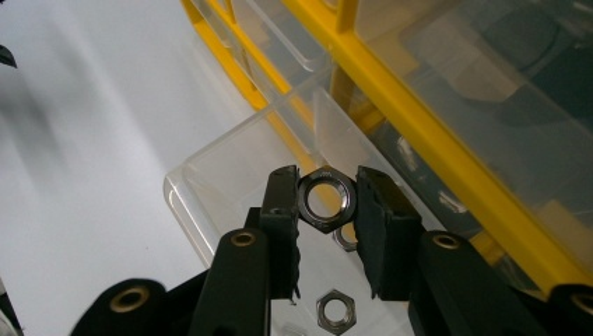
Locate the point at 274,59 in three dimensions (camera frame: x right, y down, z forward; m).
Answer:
(-0.014, -0.077, 0.212)

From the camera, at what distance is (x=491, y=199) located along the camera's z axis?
0.315ft

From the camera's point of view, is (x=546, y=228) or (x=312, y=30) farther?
(x=312, y=30)

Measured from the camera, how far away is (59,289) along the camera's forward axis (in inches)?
11.68

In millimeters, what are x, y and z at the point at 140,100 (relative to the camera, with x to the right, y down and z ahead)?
(-184, -82, 359)

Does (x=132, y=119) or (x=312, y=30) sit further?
(x=132, y=119)

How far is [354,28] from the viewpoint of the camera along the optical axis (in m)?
0.11

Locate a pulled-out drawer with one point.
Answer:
(231, 168)

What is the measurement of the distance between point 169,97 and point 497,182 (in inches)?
13.75

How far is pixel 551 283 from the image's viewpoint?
9.1cm

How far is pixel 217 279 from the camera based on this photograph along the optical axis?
0.189ft

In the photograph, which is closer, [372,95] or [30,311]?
[372,95]

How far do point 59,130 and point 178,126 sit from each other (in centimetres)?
14.3

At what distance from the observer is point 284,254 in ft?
0.25

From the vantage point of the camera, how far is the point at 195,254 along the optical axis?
0.982ft

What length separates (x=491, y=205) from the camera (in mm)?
96

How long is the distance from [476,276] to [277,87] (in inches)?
7.54

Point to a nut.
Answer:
(326, 198)

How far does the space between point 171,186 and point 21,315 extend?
0.31m
